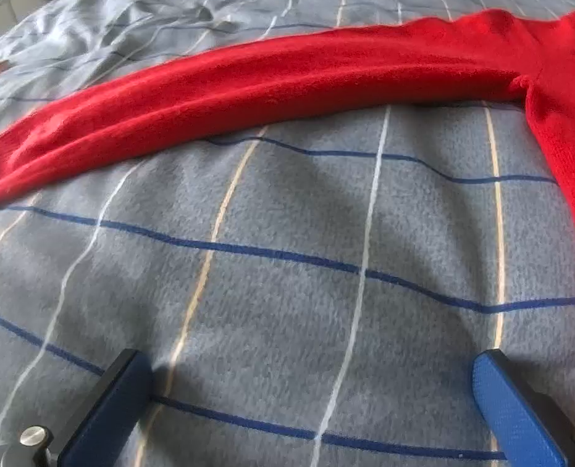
1. How much distance separates the camera from point column 404, row 71? A rough figure will do. Tell me briefly.
About 157 millimeters from the camera.
2. Of point column 87, row 74 and point column 90, row 325, which one is farther from the camera? Tell me briefly.
Looks like point column 87, row 74.
3. Can you tell how far point column 506, row 211 is from the camera? A rough figure will do. Tell me briefly.
115 millimeters.
4. i need the depth for point column 367, row 21
A rough figure will do. Tell me briefly.
Depth: 248 millimeters.
